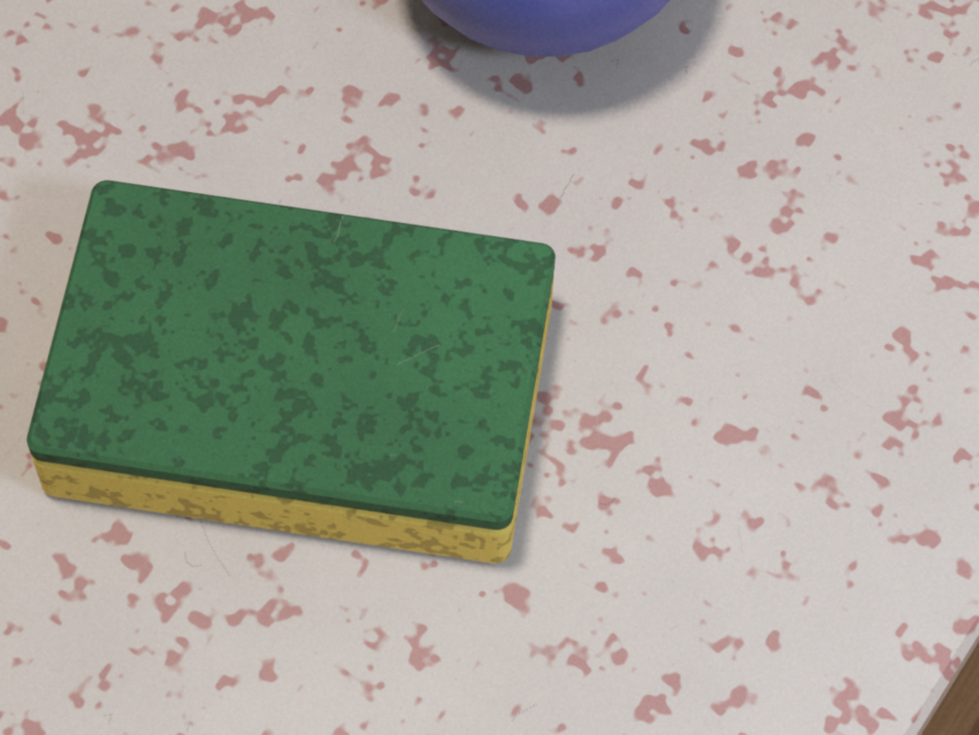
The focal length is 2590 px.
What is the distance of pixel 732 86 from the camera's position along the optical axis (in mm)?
582

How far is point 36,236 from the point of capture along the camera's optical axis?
56.2cm

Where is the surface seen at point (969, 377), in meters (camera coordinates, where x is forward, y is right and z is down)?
(0.550, 0.102, 0.002)

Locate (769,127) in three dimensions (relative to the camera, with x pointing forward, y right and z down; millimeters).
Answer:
(577, 62, -53)

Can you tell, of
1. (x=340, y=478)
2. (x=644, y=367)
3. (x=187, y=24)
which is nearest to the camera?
(x=340, y=478)

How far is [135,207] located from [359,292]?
0.167 ft

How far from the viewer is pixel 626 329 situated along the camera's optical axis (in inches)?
21.80

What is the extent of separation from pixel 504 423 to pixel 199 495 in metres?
0.063

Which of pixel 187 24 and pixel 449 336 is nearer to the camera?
pixel 449 336

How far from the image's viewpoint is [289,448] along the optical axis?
0.513m

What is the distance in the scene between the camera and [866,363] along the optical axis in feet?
1.808

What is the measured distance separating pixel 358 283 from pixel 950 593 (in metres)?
0.136

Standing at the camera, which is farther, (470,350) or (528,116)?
(528,116)

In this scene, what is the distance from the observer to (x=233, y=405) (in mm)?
517

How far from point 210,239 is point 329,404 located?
0.149 ft

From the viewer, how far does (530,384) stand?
52.1cm

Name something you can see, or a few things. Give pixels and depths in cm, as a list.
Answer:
- sponge (295, 371): 52.1 cm

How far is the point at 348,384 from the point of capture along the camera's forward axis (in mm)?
520
